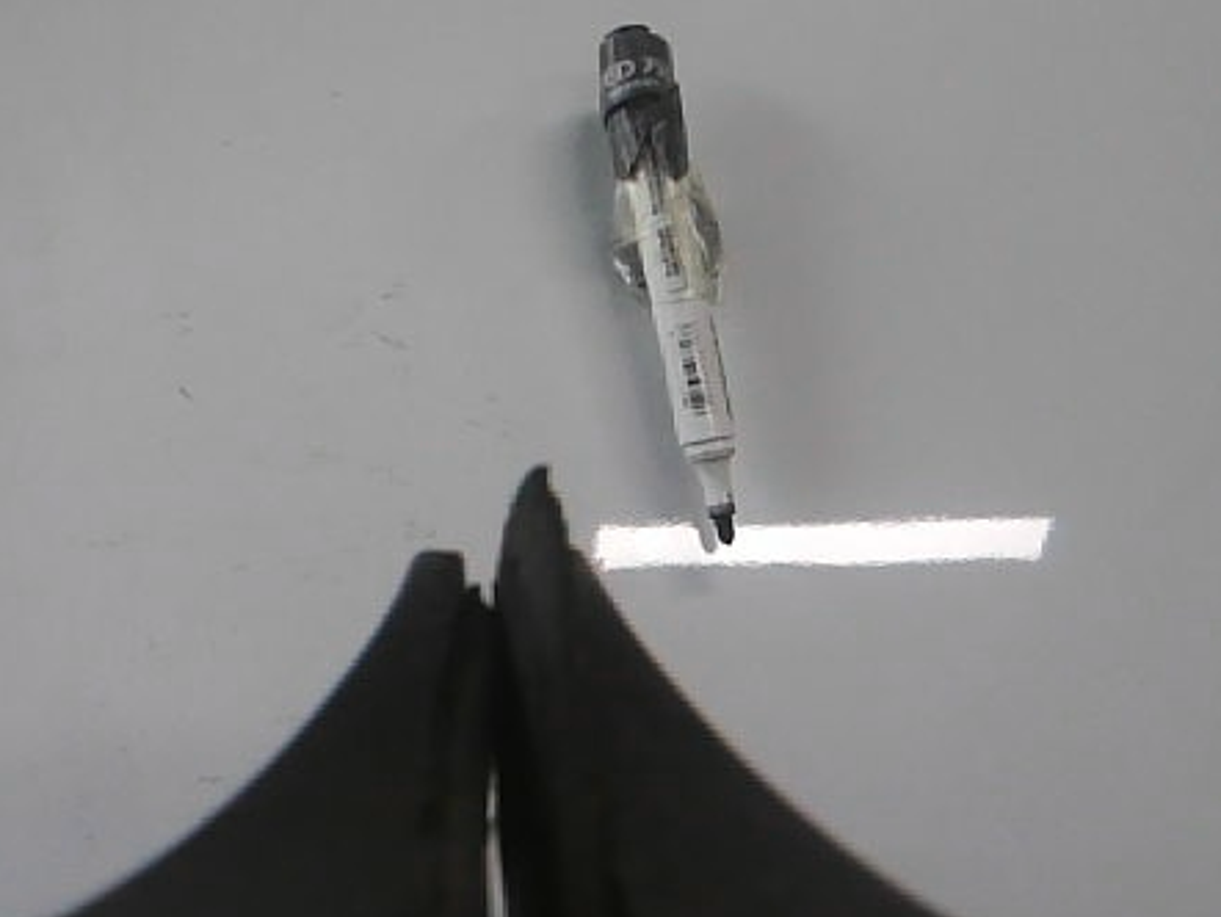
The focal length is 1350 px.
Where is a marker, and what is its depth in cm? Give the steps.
Position in the image: (672, 288)
Edge pixels: (645, 26), (688, 461)
Apparent span = √((688 - 645)² + (461 - 26)²) = 437 px
Physical span ≈ 11.4 cm
Depth = focal length × physical span / apparent span = 1350 × 11.4 / 437 = 35.2 cm
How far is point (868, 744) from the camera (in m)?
0.345
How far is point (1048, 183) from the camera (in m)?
0.378
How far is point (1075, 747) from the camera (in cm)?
34.5
